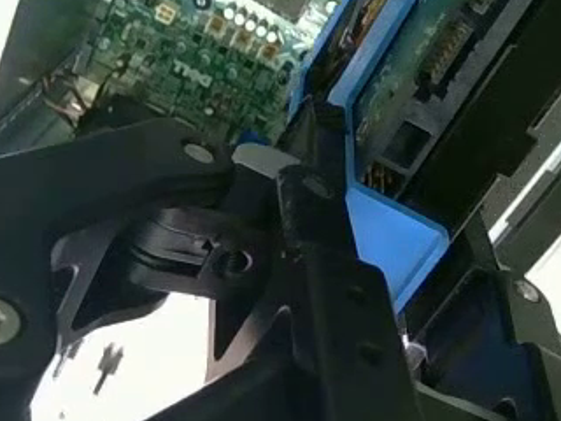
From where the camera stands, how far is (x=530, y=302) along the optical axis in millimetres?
116

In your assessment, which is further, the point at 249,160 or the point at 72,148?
the point at 249,160

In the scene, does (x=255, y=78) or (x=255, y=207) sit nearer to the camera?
(x=255, y=207)

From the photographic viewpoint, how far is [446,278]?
0.132 metres

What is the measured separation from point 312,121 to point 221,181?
38 mm

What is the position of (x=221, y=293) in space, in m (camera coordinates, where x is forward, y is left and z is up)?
(0.109, 0.009, -0.013)

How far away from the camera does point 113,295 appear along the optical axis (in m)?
0.105

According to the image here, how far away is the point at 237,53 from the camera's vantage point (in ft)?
1.466

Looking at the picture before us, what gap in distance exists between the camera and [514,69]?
0.117 m

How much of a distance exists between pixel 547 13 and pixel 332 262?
5.7cm

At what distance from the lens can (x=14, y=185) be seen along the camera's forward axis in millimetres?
86

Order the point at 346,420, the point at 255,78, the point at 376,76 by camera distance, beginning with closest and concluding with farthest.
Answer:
the point at 346,420 → the point at 376,76 → the point at 255,78

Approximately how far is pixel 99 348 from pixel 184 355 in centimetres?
7.4

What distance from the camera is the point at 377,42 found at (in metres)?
0.147

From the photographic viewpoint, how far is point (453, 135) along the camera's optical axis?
0.407 feet

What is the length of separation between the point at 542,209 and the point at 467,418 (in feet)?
0.794

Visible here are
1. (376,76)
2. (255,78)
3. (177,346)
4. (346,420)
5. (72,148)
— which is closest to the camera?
(346,420)

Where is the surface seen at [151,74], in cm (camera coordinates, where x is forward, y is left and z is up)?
(46.2, 8.3, 8.8)

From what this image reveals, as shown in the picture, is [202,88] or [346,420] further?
[202,88]

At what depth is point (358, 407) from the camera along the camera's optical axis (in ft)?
0.233

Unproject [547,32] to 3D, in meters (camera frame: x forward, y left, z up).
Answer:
(0.112, -0.045, 0.030)

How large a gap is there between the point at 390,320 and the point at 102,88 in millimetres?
405

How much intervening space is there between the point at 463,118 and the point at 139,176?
59 millimetres
